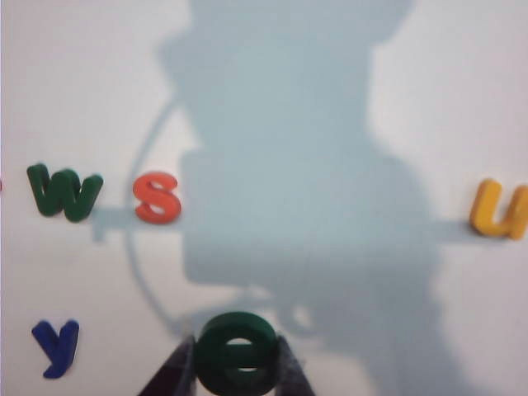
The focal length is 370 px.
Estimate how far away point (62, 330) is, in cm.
19.1
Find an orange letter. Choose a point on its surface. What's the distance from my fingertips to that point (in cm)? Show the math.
Where the fingertips would meet: at (233, 342), depth ≈ 9.6 cm
Orange letter: at (154, 195), depth ≈ 16.8 cm
Forward = object depth - fingertip depth = 16.8 - 9.6 = 7.2 cm
Right of the fingertips ≈ -4.2 cm
Down from the fingertips ≈ -3.8 cm
Total distance = sqrt(forward^2 + right^2 + down^2) = sqrt(7.2^2 + (-4.2)^2 + (-3.8)^2) = 9.2 cm
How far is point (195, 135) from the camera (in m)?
0.164
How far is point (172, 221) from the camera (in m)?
0.175
